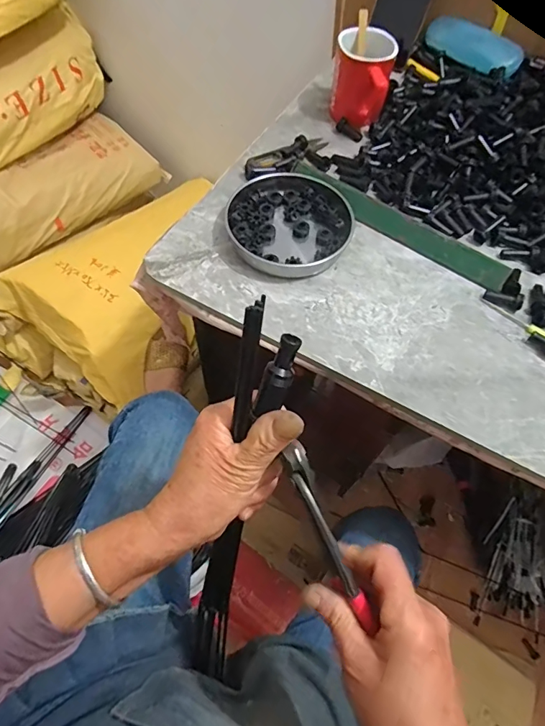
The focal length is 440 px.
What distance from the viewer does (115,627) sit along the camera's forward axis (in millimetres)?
432

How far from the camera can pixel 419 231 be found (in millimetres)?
511

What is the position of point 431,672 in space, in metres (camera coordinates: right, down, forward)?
(0.087, 0.169, 0.241)

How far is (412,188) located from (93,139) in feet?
3.107

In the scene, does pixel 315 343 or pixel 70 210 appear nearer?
pixel 315 343

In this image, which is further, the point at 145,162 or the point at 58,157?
the point at 145,162

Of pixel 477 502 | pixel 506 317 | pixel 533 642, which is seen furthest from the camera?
pixel 477 502

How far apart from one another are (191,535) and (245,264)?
0.309 m

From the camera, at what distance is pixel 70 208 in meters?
1.082

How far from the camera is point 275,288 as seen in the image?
1.565 ft

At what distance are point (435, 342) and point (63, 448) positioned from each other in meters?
1.053

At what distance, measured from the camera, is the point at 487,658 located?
103.1 centimetres

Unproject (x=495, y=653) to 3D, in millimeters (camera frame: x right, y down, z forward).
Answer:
(518, 676, 1026)

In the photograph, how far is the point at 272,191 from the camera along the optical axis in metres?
0.529

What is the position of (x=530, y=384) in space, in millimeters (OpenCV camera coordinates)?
(255, 22, 436)

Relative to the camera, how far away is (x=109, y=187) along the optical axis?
114.1cm

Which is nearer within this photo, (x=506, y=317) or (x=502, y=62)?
(x=506, y=317)

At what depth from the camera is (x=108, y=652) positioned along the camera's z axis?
0.425 metres

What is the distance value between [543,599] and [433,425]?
903 mm

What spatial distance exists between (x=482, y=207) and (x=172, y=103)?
1321 millimetres

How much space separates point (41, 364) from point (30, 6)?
2.611ft

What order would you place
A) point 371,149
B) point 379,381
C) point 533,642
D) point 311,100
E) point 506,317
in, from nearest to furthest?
point 379,381
point 506,317
point 371,149
point 311,100
point 533,642

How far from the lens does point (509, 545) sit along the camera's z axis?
1092 mm
